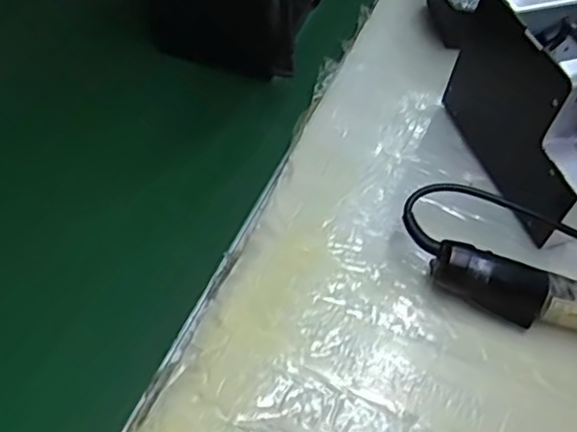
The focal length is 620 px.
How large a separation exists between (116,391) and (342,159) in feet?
1.303

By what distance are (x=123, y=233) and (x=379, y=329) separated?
35.5 centimetres

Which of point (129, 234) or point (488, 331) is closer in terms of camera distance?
point (488, 331)

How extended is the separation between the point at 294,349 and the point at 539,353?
18.5 centimetres

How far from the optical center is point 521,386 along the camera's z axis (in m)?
0.454

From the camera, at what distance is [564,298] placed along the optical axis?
457 millimetres

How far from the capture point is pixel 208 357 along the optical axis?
0.446 m

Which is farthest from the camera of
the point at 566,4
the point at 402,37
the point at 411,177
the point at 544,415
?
the point at 402,37

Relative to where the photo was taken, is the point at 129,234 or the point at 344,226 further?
the point at 129,234

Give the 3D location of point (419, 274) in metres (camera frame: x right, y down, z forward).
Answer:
(0.106, 0.047, 0.502)

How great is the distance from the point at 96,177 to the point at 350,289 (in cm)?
34.1

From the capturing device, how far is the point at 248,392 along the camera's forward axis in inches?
17.00

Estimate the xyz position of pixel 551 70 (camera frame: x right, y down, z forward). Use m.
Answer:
(0.196, -0.109, 0.455)

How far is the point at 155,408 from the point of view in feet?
1.401

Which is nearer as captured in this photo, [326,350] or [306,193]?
[326,350]

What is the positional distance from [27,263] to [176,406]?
0.376m

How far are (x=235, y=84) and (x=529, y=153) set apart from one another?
30.8cm

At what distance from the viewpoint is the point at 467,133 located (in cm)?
58.5

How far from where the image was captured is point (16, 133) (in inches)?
26.64

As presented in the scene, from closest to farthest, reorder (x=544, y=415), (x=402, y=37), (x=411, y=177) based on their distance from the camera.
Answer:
(x=544, y=415) → (x=411, y=177) → (x=402, y=37)

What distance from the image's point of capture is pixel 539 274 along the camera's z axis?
0.468 m

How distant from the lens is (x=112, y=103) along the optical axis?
64.8 centimetres

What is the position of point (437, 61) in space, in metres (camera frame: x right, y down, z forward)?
(0.161, -0.167, 0.663)
